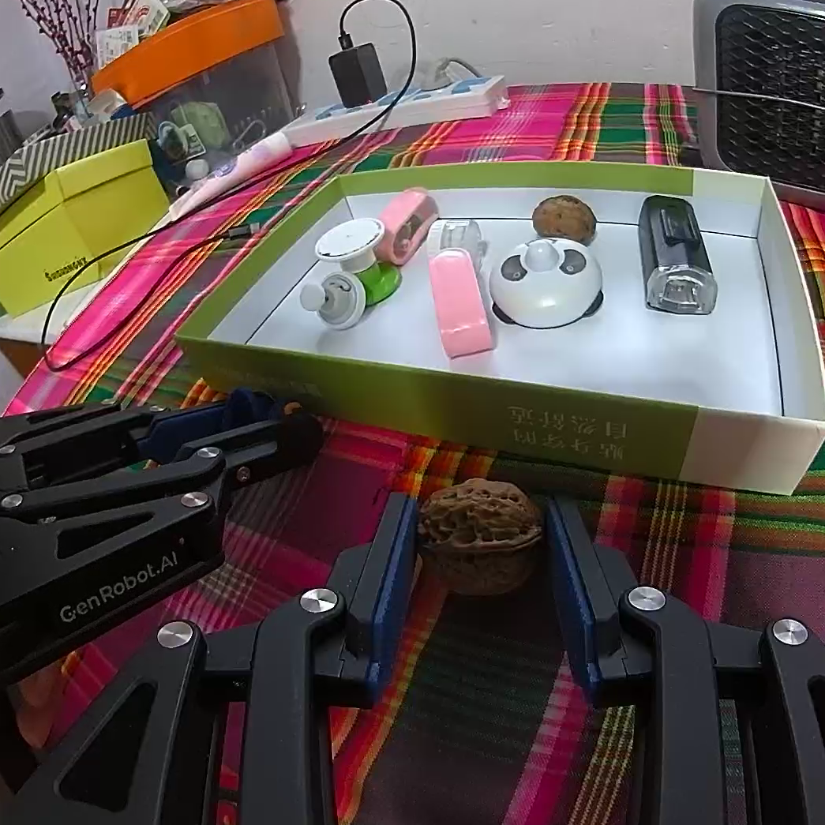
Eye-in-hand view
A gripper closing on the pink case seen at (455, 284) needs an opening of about 0.018 meters.
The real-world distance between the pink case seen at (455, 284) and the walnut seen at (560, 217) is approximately 0.063 meters.
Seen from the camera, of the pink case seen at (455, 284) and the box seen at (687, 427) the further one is the pink case.
